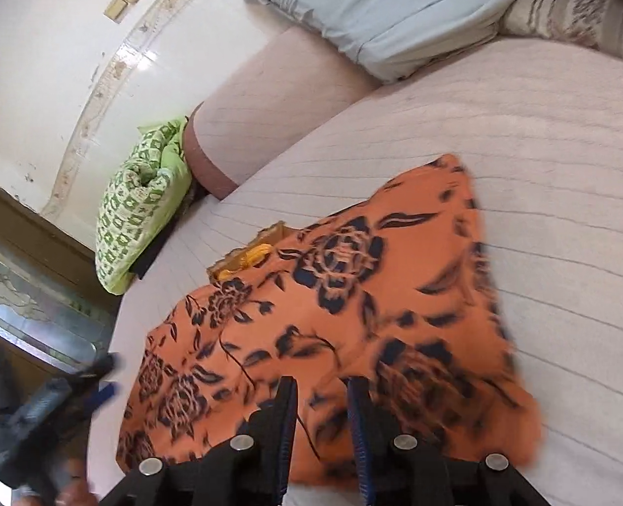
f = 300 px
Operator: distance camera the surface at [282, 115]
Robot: 61.9 cm.
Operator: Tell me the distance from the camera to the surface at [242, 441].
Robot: I'd estimate 7.0 cm.
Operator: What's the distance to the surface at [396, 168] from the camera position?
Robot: It's roughly 31.3 cm from the lens.
